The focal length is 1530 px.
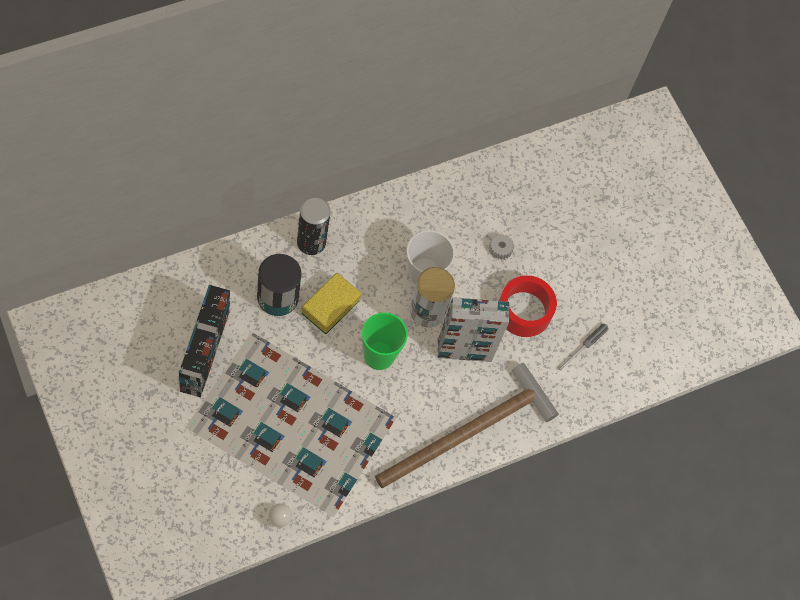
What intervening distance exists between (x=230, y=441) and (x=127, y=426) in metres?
0.176

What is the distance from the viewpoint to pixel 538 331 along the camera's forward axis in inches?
107.85

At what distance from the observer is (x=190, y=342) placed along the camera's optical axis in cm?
257.8

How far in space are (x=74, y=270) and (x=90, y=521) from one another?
530mm

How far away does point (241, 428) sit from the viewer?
8.615ft

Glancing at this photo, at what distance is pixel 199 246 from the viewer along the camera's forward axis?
2755 mm

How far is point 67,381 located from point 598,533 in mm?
1256

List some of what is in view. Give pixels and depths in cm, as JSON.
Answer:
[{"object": "ball", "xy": [280, 515], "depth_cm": 253.2}, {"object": "screwdriver", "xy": [589, 341], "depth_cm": 274.5}]

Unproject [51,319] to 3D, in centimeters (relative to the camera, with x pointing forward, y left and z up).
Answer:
(266.9, 60.6, -3.4)

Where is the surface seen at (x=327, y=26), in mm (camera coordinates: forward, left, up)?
(2447, 116, 436)

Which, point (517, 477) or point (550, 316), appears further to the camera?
point (517, 477)

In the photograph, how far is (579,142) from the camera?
2928 millimetres

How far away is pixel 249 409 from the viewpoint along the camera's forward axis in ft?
8.665

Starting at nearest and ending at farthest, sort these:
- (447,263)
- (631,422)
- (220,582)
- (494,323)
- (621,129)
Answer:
1. (494,323)
2. (447,263)
3. (621,129)
4. (220,582)
5. (631,422)

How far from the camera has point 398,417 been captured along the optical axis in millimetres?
2665

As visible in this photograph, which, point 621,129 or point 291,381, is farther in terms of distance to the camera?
point 621,129

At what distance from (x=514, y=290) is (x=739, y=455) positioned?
0.919 meters

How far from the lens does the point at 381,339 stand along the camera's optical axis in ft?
8.875
